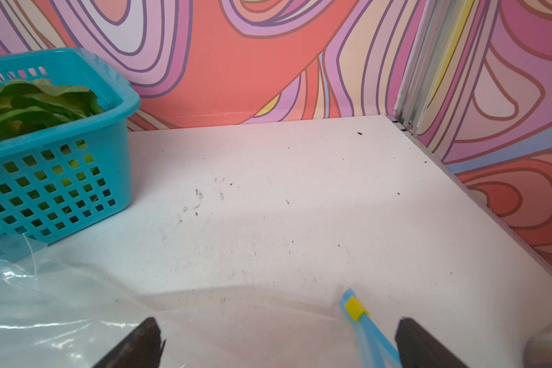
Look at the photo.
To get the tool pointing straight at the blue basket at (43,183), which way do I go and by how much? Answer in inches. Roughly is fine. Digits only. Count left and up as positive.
7, 0

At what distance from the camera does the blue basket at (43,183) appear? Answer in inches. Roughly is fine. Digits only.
8

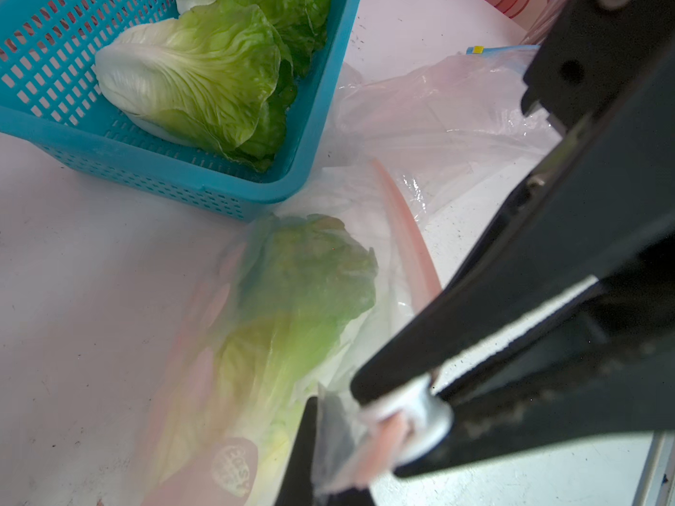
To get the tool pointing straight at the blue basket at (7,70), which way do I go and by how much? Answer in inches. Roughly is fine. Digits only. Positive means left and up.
9, 3

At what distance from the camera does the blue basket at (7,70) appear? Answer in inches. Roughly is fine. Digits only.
10

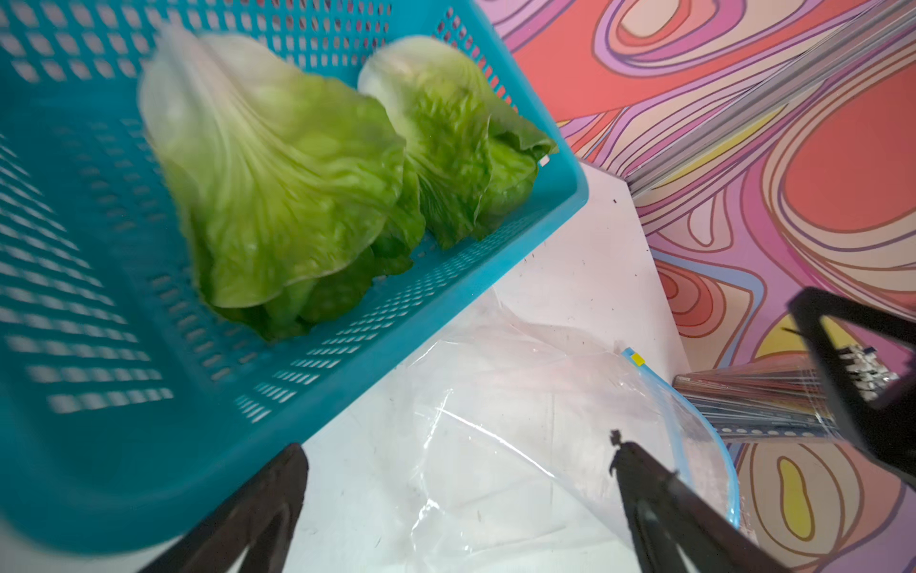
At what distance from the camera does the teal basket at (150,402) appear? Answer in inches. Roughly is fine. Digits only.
6

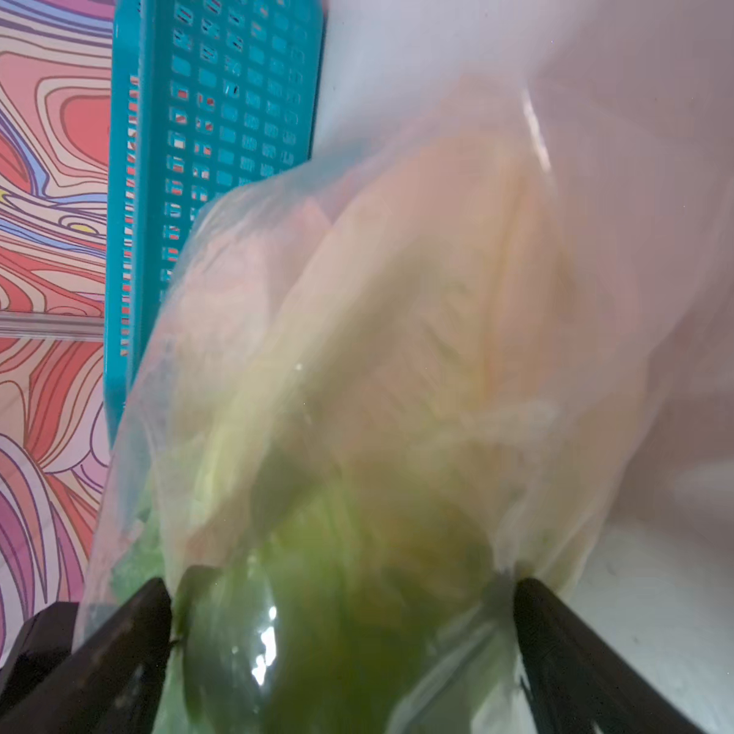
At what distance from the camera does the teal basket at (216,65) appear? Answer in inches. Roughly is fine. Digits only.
9

